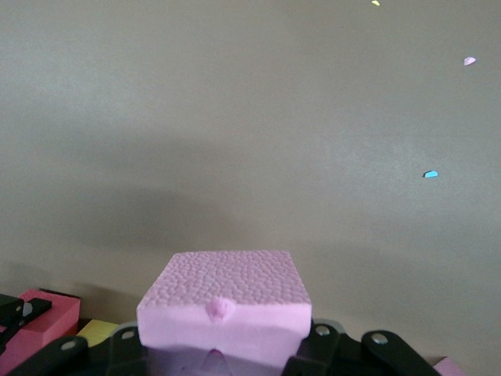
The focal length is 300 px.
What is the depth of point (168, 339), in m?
0.104
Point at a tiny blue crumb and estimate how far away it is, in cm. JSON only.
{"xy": [432, 174], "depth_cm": 31.9}
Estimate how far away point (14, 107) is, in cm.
32.8
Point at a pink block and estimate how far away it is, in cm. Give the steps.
Location: (237, 303)
Edges: (137, 310), (311, 310)
Apparent span = 311 - 137 = 174 px
True span ≈ 6.0 cm
Depth = focal length · true span / apparent span = 300 · 6.0 / 174 = 10.3 cm
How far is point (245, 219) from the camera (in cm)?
33.3
